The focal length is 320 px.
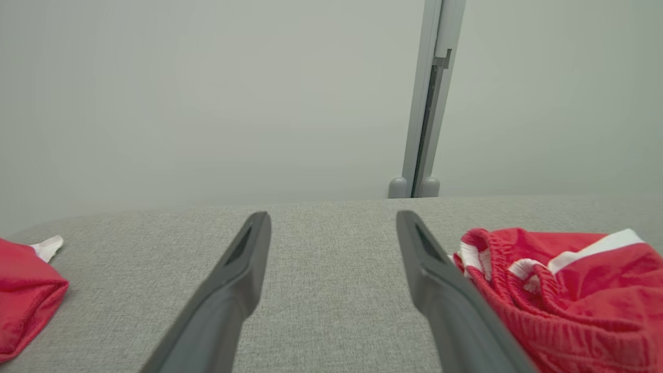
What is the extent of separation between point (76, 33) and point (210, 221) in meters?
0.470

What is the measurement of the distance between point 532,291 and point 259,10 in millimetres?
566

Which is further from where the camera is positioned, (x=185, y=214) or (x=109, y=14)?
(x=109, y=14)

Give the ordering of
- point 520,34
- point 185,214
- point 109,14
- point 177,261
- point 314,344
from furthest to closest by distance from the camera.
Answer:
point 520,34 → point 109,14 → point 185,214 → point 177,261 → point 314,344

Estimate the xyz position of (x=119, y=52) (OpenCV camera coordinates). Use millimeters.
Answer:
(-368, -233, 561)

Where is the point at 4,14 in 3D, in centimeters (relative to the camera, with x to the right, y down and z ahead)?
(-53.9, -28.5, 51.5)

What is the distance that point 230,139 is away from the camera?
65.0cm

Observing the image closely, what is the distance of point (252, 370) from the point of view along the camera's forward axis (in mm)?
180

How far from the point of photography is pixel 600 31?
58.6 centimetres

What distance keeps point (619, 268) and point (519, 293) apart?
7.5 cm

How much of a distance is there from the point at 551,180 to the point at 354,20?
23.15 inches

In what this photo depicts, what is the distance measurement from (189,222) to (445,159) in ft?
1.823

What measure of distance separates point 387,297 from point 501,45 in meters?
0.578

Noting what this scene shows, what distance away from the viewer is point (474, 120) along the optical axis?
66.4 centimetres

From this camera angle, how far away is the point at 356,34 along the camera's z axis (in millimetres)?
575

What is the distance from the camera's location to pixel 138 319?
215mm

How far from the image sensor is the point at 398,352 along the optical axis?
0.617 ft

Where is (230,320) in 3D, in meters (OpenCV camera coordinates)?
(-0.022, 0.030, 0.070)

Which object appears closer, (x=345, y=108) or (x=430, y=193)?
(x=345, y=108)

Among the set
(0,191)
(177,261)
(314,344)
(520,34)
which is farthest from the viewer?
(0,191)

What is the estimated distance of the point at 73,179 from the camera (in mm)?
663

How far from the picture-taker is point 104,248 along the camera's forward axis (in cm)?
29.5

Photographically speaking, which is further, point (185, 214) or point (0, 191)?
point (0, 191)
